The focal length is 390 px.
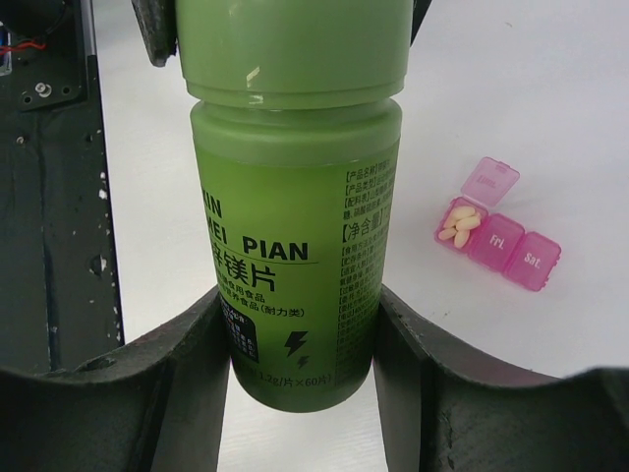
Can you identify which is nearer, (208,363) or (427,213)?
(208,363)

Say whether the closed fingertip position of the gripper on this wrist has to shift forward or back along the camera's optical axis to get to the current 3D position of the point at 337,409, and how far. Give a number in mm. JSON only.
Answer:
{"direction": "forward", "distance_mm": 152}

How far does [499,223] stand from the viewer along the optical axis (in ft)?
0.942

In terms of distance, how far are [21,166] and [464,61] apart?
0.420 metres

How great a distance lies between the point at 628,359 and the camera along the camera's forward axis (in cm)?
28.3

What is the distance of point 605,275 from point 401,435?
283mm

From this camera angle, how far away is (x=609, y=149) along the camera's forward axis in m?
0.308

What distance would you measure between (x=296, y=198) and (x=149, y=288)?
29.8 cm

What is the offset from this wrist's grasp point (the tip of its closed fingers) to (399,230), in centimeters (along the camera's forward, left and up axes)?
(16.8, -7.4, 2.7)

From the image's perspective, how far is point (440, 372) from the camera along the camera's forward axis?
0.230 feet

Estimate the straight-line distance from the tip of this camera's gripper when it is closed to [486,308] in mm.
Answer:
208

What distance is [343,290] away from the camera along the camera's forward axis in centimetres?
9.4

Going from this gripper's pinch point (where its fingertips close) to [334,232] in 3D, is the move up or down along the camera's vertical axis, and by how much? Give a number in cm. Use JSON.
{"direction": "up", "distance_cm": 2.2}

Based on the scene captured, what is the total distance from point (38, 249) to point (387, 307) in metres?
0.359

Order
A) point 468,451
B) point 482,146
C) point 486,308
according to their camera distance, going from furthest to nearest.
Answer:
point 482,146 → point 486,308 → point 468,451

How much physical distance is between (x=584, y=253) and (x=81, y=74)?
47.3cm

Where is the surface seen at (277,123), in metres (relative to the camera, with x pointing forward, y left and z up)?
(0.070, 0.007, 0.021)

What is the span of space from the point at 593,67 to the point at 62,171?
480 mm

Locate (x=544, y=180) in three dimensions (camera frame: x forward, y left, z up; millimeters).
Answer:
(310, -187, 48)

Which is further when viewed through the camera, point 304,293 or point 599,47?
point 599,47

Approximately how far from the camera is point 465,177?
318 millimetres

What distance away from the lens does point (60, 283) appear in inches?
13.45

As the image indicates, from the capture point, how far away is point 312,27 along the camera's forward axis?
0.201 ft

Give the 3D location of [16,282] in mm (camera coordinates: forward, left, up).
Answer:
(344, 270, -39)

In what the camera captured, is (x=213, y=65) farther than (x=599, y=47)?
No

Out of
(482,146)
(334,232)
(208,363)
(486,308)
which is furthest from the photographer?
(482,146)

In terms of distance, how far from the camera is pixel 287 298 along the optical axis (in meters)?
0.091
